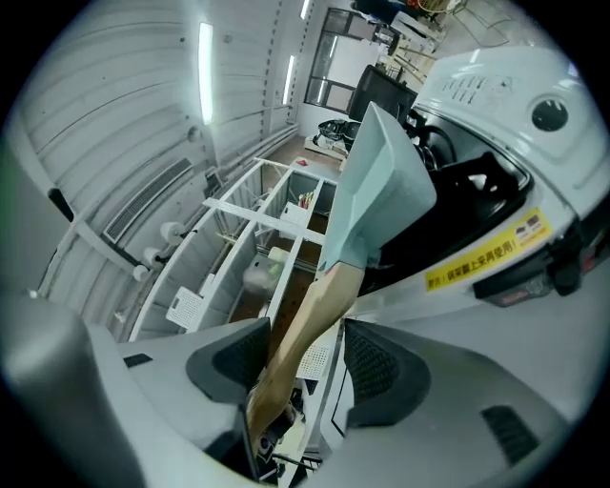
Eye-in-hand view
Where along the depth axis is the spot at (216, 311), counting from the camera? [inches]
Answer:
approximately 36.6 in
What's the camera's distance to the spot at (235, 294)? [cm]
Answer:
approximately 125.0 cm
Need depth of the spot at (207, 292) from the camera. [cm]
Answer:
approximately 79.5 cm
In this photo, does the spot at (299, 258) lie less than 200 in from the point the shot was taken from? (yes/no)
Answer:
yes
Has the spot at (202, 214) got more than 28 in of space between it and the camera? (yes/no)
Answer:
yes
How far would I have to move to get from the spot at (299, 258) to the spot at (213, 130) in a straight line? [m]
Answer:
approximately 2.121 m
